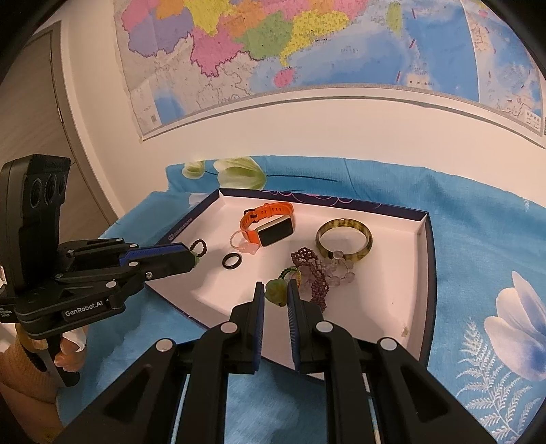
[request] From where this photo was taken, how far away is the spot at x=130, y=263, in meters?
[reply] 0.118 meters or so.
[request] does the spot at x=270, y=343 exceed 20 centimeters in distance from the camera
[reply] No
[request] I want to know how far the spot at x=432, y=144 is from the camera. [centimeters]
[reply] Maybe 20.0 centimeters.
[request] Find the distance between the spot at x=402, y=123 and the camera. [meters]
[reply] That's 0.207 meters.
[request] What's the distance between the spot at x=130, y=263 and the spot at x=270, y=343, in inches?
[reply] Looks like 4.8 inches.
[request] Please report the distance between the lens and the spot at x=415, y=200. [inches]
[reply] 9.3 inches or so.
